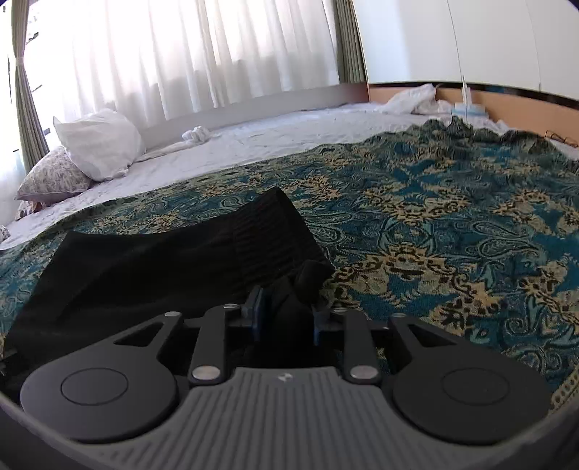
I need to know: is the point at (167, 65) over 500 millimeters from the camera? Return a boolean. true
I need to know: is the point at (366, 409) over 30 millimeters from the camera? Return a boolean. true
I need to know: is the point at (430, 307) over 260 millimeters from the camera? Return a boolean. false
I need to know: is the point at (285, 230) over 400 millimeters from the camera? Return a boolean. false
I need to know: is the point at (235, 116) over 660 millimeters from the camera? Return a boolean. true
I need to know: is the point at (109, 231) over 180 millimeters from the camera? Return a boolean. true
